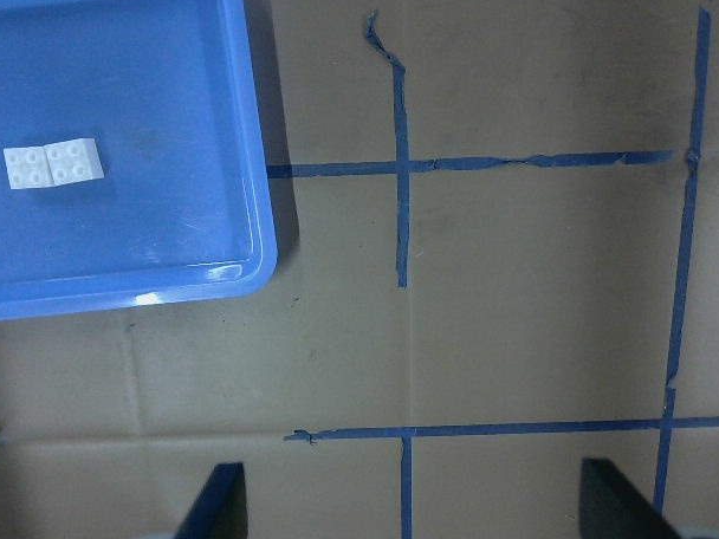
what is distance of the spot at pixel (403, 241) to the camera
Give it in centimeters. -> 46.4 cm
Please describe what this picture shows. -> The picture shows a blue tray containing white studded blocks on a brownish-grey surface marked with lines of blue tape, with two dark gripper fingers at the lower edge.
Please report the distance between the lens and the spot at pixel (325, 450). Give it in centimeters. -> 51.0 cm
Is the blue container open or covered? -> The blue container is open at the top.
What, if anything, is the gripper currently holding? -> Nothing
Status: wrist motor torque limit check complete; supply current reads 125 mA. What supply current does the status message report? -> 125 mA
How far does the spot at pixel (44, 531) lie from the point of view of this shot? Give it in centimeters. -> 53.9 cm
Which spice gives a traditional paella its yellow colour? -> Saffron
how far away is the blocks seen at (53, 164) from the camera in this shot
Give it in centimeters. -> 43.9 cm
